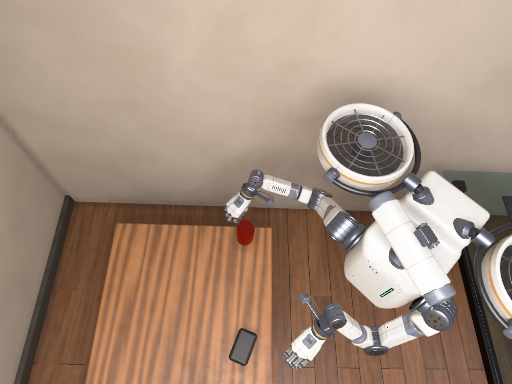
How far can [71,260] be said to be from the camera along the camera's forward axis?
239.7cm

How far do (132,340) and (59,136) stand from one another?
1.08 meters

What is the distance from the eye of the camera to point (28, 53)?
1.45 metres

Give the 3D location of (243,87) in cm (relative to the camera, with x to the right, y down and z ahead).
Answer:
(-5.3, -44.0, 160.4)

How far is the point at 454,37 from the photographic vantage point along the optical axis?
1370mm

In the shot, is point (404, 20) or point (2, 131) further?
point (2, 131)

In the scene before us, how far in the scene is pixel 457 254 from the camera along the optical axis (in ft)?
3.67

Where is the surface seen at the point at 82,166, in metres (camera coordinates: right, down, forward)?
(-0.994, -0.146, 2.181)

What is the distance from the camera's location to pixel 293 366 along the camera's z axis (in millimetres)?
1225

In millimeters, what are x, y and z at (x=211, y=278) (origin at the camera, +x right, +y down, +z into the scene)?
(-193, 375, 1651)

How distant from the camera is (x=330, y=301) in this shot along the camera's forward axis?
2370mm

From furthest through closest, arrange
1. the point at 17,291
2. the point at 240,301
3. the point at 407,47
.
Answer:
the point at 17,291 > the point at 240,301 > the point at 407,47

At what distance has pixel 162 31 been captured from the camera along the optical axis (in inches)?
53.47

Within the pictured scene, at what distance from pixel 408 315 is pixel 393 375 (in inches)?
49.65

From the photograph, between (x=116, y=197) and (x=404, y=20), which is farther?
(x=116, y=197)

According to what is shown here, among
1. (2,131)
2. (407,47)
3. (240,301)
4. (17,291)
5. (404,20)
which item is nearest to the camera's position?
(404,20)

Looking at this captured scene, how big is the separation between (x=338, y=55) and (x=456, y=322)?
1853 mm

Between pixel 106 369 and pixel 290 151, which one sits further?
pixel 290 151

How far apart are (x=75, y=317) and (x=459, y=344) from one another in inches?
90.39

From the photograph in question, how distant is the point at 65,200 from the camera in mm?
2487

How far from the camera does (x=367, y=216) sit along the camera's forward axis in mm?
2659

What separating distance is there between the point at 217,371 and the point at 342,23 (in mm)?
1370

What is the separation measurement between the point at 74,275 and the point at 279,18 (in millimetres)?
1944
